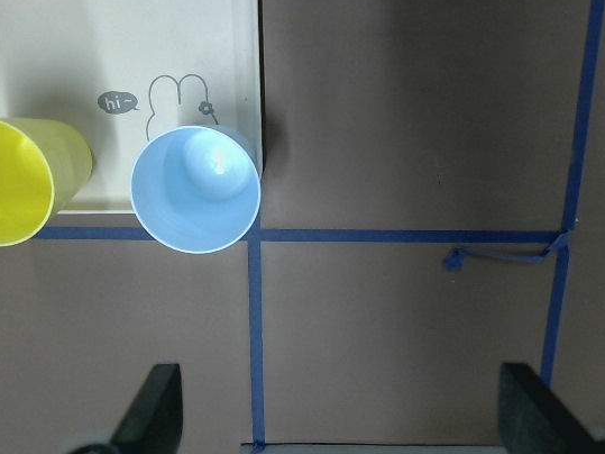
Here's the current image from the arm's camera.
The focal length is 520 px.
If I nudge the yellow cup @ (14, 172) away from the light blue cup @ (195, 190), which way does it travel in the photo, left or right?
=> Left
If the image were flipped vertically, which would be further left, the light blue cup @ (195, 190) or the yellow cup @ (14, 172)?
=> The yellow cup
